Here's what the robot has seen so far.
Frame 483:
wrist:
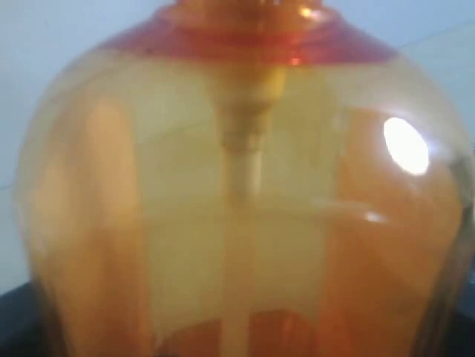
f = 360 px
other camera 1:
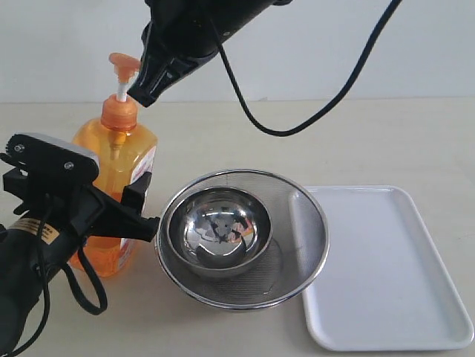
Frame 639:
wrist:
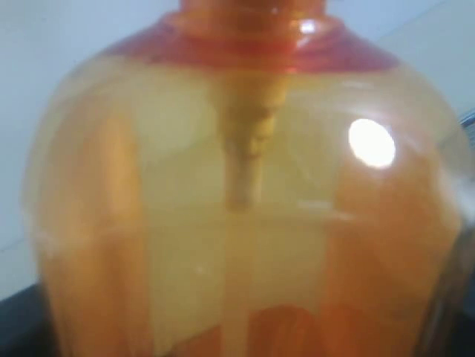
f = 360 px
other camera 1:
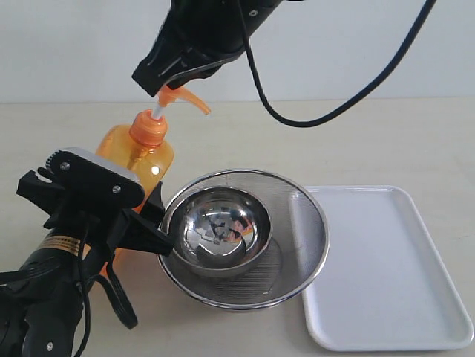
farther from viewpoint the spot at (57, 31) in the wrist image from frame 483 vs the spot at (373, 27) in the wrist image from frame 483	The spot at (373, 27) in the wrist image from frame 483.
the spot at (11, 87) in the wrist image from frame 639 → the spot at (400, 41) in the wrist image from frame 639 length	19.9 inches.
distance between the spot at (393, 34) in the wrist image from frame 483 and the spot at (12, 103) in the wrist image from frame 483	20.2 inches.
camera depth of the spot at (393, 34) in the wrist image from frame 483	21.0 inches.
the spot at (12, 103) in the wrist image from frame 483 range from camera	17.1 inches.
